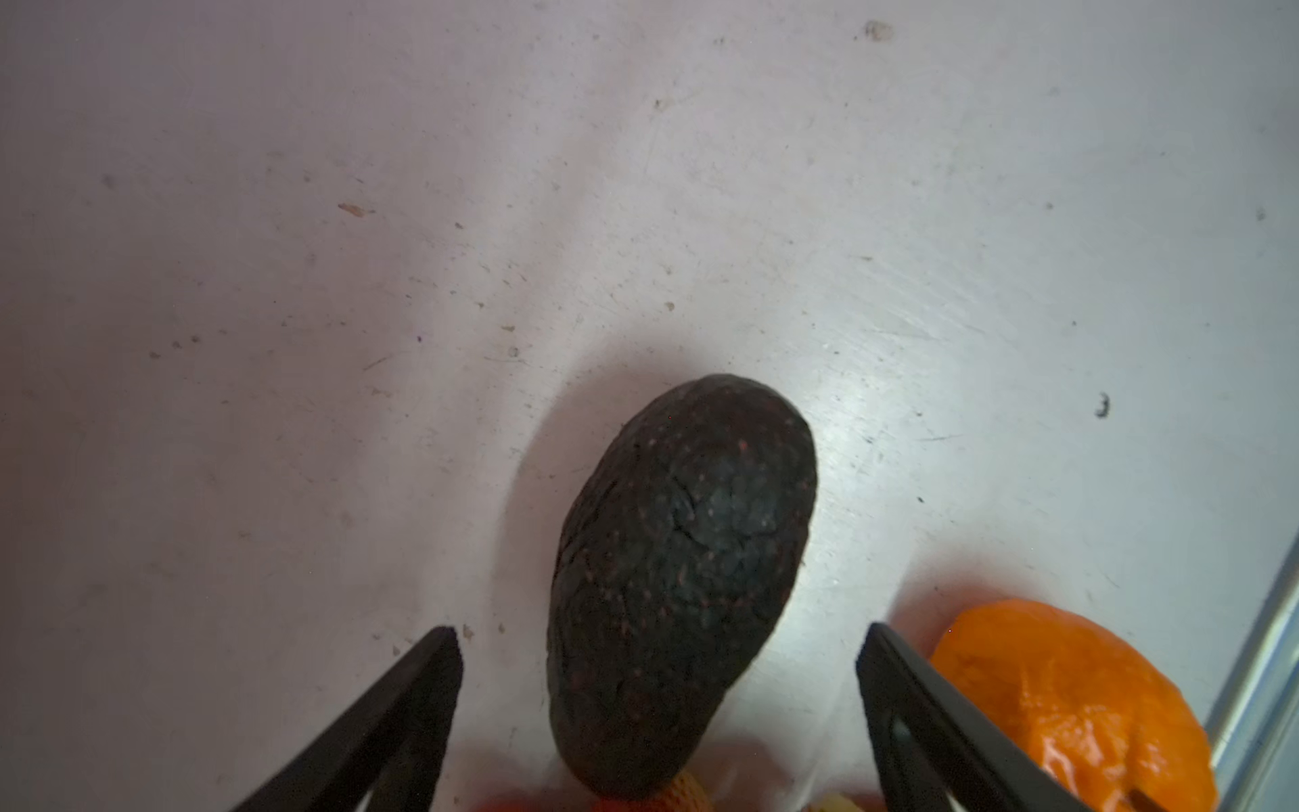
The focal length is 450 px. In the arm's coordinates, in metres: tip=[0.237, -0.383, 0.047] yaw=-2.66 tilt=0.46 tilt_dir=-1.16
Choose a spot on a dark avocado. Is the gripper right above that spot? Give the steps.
Dark avocado: pixel (682, 539)
Going straight down, the gripper lands at: (649, 661)
Gap right in the image ≈ 0.006 m
Gap up in the image ≈ 0.026 m
Image right, in the arm's axes = (cos(yaw), sin(yaw)) = (cos(-2.66), sin(-2.66)) = (-0.886, -0.463)
Image up, in the arm's axes = (-sin(yaw), cos(yaw)) = (0.463, -0.886)
Move = gap right × image right + gap up × image up = 0.006 × (-0.886, -0.463) + 0.026 × (0.463, -0.886) = (0.007, -0.026) m
Target = tip + move = (0.237, -0.383) + (0.007, -0.026) = (0.244, -0.409) m
Distance to move = √(0.007² + (-0.026)²) = 0.027 m
Lined up (within 0.02 m)? 0.027 ≥ 0.02, so no
